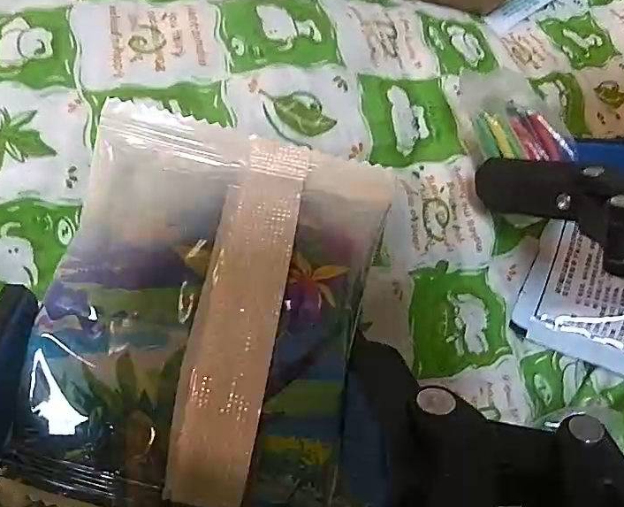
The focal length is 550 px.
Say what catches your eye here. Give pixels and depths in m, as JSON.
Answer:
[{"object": "snack packet", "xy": [195, 308], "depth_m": 0.093}]

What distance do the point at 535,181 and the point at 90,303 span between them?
0.449ft

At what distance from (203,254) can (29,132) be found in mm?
87

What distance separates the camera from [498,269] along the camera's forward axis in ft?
0.645

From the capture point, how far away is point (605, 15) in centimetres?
26.9

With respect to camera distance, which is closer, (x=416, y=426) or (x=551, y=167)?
(x=416, y=426)

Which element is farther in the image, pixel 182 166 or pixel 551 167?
pixel 551 167

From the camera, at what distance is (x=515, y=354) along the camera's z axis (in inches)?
7.39

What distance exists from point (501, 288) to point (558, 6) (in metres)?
0.187

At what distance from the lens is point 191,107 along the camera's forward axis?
16.5cm

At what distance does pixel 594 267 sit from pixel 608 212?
0.299 ft

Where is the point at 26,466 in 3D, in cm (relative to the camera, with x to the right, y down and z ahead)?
(-4.6, 3.9, 8.0)

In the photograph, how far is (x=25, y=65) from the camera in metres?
0.149

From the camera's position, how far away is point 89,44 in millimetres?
160

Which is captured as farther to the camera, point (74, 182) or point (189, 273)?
point (74, 182)

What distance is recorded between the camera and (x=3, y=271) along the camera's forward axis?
0.130m

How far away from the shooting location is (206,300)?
91 mm

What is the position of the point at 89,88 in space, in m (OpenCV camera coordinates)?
(-0.069, -0.052, 0.155)
